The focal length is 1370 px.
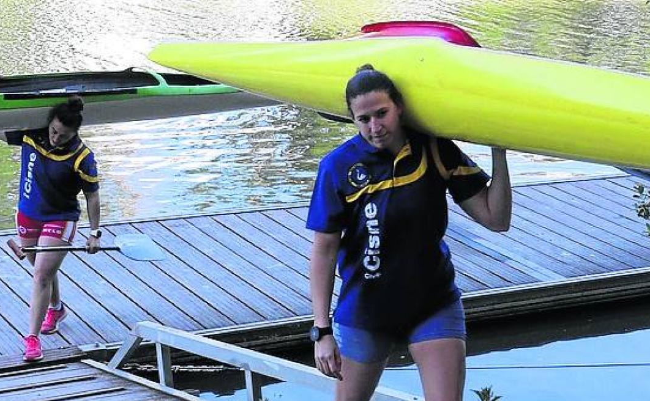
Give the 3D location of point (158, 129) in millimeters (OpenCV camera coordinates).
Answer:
(-1711, -738, 14296)

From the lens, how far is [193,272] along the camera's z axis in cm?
872

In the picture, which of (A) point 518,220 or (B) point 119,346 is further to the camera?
(A) point 518,220

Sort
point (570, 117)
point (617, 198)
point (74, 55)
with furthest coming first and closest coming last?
point (74, 55) → point (617, 198) → point (570, 117)

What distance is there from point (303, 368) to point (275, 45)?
1370mm

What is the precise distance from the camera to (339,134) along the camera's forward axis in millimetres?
14639

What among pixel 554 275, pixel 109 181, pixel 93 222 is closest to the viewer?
pixel 93 222

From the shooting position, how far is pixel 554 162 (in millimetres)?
13467

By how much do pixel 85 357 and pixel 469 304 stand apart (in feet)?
7.98

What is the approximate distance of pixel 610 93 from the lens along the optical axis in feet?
12.7

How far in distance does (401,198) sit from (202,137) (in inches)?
404

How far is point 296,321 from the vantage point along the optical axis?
7.97 metres

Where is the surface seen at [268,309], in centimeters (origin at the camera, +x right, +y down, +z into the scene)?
(-33, 64, 815)

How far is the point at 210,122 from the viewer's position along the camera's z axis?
14.8 m

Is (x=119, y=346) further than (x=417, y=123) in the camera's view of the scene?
Yes

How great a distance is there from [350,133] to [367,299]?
1117 centimetres

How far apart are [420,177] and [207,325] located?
13.4 ft

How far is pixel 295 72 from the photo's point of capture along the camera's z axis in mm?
4764

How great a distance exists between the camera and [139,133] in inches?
554

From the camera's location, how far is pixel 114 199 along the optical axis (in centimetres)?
1198

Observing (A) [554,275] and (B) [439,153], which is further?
(A) [554,275]

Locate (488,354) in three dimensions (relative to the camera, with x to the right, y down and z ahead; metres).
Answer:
(0.99, 0.94, 8.27)

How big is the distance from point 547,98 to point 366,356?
93 cm
